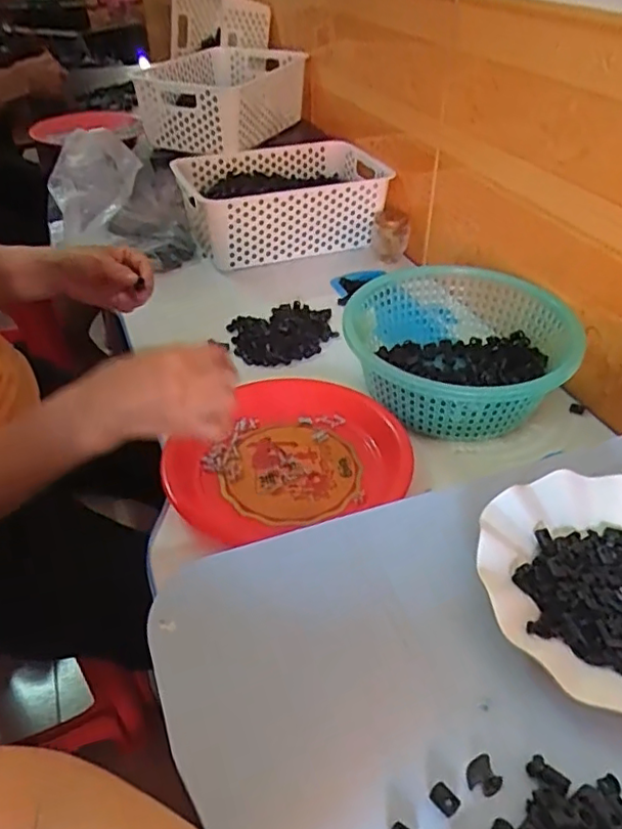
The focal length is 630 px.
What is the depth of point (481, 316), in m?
0.64
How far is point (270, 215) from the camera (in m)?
0.93
